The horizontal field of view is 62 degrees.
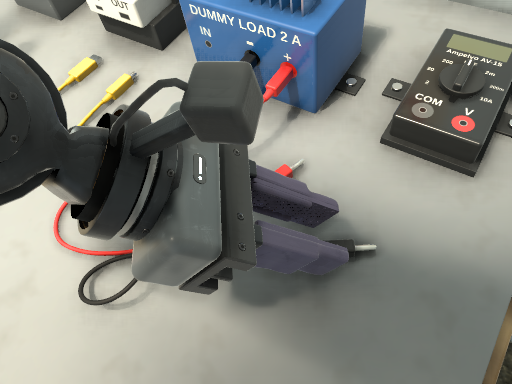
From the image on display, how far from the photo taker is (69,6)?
1.755ft

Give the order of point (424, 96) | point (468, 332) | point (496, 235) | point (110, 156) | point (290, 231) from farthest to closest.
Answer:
1. point (424, 96)
2. point (496, 235)
3. point (468, 332)
4. point (290, 231)
5. point (110, 156)

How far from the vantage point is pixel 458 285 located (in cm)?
29.7

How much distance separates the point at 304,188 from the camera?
28.7cm

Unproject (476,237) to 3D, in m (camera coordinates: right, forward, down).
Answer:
(0.164, 0.315, 0.034)

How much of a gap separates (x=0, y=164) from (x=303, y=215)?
19.2 cm

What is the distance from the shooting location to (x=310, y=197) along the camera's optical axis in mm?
287

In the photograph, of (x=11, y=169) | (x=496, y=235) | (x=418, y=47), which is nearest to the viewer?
(x=11, y=169)

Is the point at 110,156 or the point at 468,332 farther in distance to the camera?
the point at 468,332

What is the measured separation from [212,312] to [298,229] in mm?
92

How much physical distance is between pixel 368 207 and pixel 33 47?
0.440 metres

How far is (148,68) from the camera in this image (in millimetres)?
465

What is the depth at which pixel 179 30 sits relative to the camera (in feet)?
1.597

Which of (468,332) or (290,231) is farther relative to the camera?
(468,332)

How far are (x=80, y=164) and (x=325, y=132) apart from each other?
25.1 cm

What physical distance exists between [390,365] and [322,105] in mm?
236

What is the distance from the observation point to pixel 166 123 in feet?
0.583

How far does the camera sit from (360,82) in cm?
41.2

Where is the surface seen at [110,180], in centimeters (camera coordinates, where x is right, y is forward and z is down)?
(-6.6, 19.3, -0.5)

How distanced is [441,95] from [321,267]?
0.183 m

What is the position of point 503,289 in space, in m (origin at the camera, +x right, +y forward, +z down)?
(0.171, 0.292, 0.067)

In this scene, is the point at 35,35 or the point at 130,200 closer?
the point at 130,200

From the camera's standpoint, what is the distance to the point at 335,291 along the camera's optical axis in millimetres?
305
